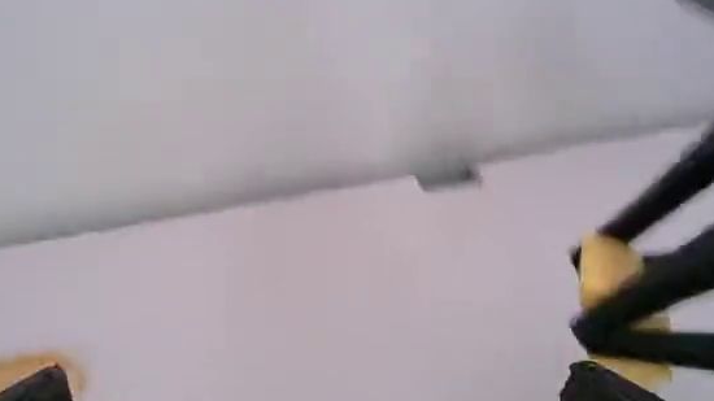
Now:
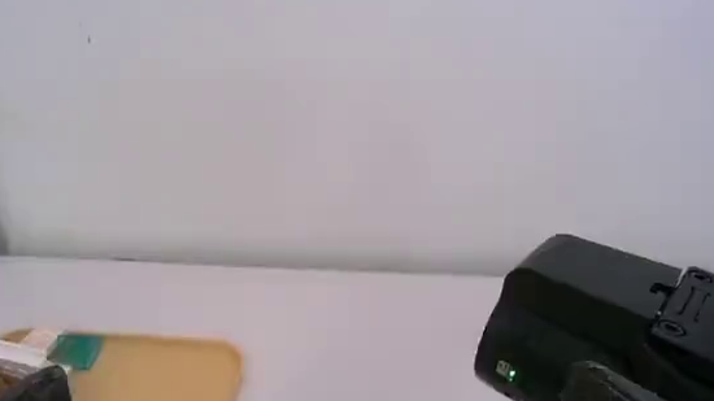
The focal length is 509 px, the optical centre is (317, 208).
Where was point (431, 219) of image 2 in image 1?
[273, 127]
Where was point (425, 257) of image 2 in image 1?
[278, 169]
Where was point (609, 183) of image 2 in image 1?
[465, 46]
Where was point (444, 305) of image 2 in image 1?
[303, 229]
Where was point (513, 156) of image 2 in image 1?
[350, 35]
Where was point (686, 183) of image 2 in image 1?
[547, 31]
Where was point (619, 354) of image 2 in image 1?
moved
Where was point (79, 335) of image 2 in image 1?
out of view
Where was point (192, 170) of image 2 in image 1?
out of view
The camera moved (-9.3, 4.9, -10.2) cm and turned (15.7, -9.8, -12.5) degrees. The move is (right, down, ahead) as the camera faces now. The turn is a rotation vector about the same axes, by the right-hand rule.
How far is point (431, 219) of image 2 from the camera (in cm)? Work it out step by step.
In image 1: (273, 127)
Lens distortion: small
With the camera's turn undone = (273, 127) rotated by (-15.7, 9.8, 12.5) degrees = (363, 269)
Parallax in x = 363 - 431 = -68 px
Pixels from centre = 363 - 317 = 46 px
Depth = (focal length · move right - pixels from centre · move ahead) / parallax = (509 · (-9.3) - 46 · (-10.2)) / (-68) = (-4733.7 - (-469.2)) / (-68) = -4264.5 / (-68) = 62.7 cm
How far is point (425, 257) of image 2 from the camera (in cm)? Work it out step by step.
In image 1: (278, 169)
Lens distortion: small
With the camera's turn undone = (278, 169) rotated by (-15.7, 9.8, 12.5) degrees = (359, 311)
Parallax in x = 359 - 425 = -66 px
Pixels from centre = 359 - 317 = 42 px
Depth = (focal length · move right - pixels from centre · move ahead) / parallax = (509 · (-9.3) - 42 · (-10.2)) / (-66) = (-4733.7 - (-428.4)) / (-66) = -4305.3 / (-66) = 65.2 cm
